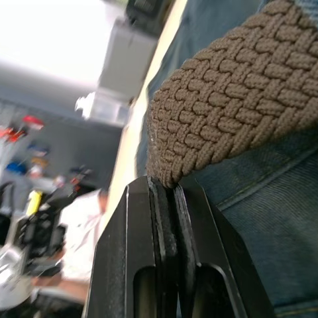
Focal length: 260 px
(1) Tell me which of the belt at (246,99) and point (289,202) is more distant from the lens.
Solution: Point (289,202).
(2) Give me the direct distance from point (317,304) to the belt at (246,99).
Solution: 9.3 cm.
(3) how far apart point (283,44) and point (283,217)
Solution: 9.0 cm.
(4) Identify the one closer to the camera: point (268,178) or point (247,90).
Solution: Point (247,90).
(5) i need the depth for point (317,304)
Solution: 10.6 cm.
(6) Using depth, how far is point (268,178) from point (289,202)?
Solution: 1.8 cm.
